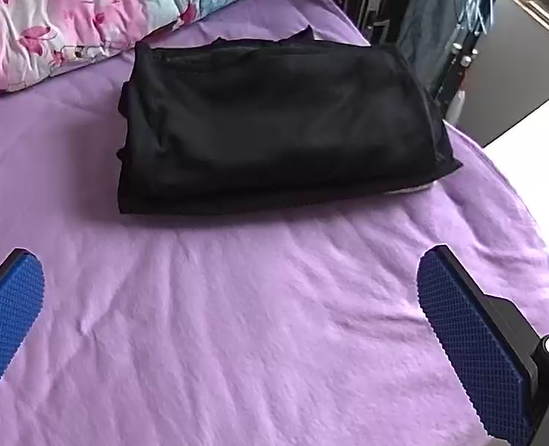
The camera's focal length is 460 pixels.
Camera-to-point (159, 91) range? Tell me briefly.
Roughly 72.8 cm.
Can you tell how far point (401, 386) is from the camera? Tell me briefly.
Maybe 63.8 cm.
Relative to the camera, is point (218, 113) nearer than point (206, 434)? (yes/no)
no
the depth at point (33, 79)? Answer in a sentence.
That's 83.3 cm.
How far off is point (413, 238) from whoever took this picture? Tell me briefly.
Maybe 75.2 cm.
